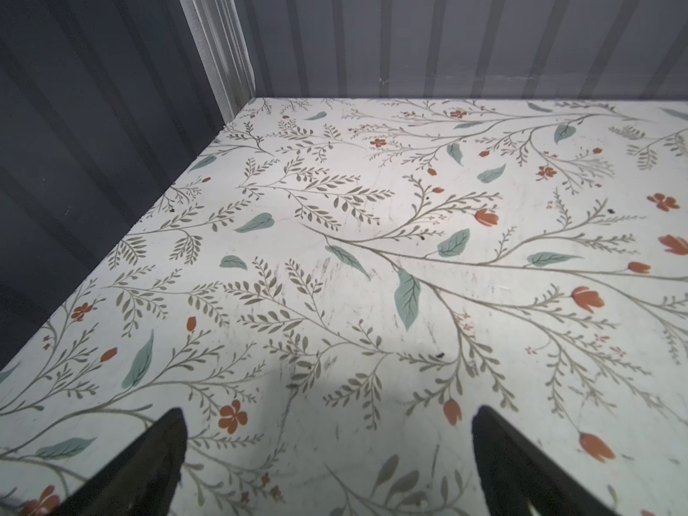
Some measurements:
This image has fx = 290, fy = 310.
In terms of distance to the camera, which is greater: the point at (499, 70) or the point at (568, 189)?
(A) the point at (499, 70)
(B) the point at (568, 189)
(A)
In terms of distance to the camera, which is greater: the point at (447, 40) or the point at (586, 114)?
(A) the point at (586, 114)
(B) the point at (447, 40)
(B)
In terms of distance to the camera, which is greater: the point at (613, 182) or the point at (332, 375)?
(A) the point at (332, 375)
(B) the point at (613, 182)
(B)
